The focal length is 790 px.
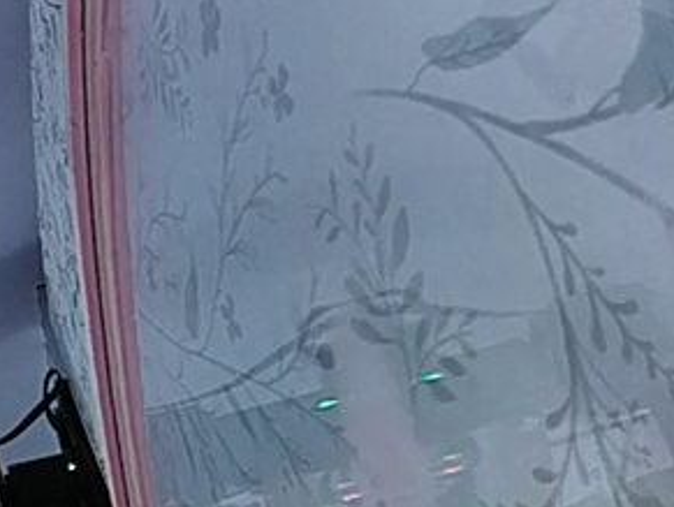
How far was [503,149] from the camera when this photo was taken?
0.104 metres

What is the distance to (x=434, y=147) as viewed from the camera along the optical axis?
0.387 ft

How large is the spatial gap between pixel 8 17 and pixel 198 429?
44.9 cm

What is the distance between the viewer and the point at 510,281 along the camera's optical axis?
0.352 feet

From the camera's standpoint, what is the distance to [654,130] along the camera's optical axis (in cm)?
8.1

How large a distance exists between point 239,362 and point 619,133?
15.1 centimetres

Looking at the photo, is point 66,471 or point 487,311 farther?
point 66,471

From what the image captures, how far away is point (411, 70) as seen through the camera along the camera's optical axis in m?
0.120

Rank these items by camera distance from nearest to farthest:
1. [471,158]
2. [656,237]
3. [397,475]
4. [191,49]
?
[656,237]
[471,158]
[397,475]
[191,49]

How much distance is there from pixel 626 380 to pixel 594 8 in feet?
0.146

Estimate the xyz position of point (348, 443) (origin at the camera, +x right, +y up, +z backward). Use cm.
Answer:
(0.2, -4.0, -16.3)

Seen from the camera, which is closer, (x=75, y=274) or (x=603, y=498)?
(x=603, y=498)

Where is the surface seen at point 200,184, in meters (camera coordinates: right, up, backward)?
(-0.039, 0.020, -0.221)

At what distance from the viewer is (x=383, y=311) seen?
14.0 centimetres

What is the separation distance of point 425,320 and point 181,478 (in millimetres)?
213

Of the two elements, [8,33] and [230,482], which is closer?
[230,482]

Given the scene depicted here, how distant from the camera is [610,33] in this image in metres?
0.083

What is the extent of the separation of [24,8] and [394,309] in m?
0.552

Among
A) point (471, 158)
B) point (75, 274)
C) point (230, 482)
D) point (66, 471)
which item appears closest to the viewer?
point (471, 158)

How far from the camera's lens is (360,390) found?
0.153 m

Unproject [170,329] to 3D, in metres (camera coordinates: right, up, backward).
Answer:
(-0.060, -0.027, -0.279)

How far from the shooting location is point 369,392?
150 mm

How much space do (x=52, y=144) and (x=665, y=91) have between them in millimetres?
481
